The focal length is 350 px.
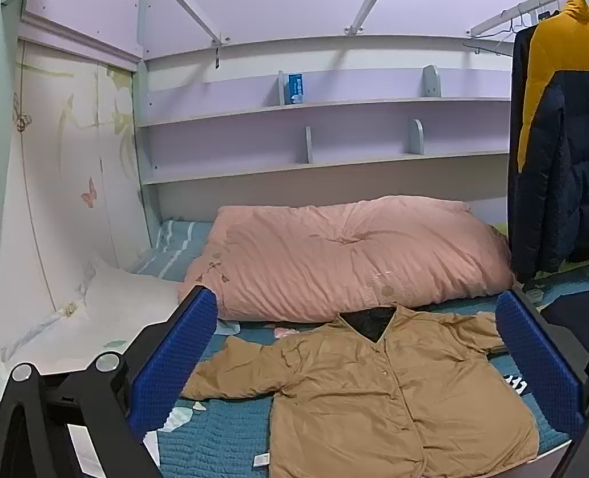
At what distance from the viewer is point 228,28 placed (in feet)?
4.287

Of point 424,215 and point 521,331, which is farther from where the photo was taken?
point 424,215

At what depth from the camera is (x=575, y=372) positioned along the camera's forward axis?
6.1cm

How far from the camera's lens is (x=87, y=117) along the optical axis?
3.263 feet

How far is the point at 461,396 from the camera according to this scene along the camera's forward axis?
58.7 cm

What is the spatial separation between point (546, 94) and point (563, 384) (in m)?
0.849

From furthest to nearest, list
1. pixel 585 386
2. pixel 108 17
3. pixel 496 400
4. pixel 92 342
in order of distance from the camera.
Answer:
1. pixel 108 17
2. pixel 92 342
3. pixel 496 400
4. pixel 585 386

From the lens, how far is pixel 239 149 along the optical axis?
4.744 ft

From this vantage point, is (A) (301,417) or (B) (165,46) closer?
(A) (301,417)

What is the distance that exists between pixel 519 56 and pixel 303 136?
0.907m

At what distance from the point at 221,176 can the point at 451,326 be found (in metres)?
1.039

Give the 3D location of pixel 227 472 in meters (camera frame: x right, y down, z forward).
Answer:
(-0.134, 0.404, 0.501)

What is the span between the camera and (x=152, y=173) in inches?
58.44

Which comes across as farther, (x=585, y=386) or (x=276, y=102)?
(x=276, y=102)

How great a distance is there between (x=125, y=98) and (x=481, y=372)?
60.97 inches

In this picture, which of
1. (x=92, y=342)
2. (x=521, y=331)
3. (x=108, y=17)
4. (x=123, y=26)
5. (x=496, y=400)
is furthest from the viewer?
(x=123, y=26)

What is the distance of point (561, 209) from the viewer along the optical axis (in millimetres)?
695

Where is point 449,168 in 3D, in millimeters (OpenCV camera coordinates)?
(684, -306, 1417)

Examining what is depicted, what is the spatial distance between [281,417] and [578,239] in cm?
93.7

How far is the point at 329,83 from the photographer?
138.1 cm

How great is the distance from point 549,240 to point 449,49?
108.8cm

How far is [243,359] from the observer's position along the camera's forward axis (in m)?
0.770

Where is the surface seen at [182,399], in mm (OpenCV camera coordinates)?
(-263, 362, 701)
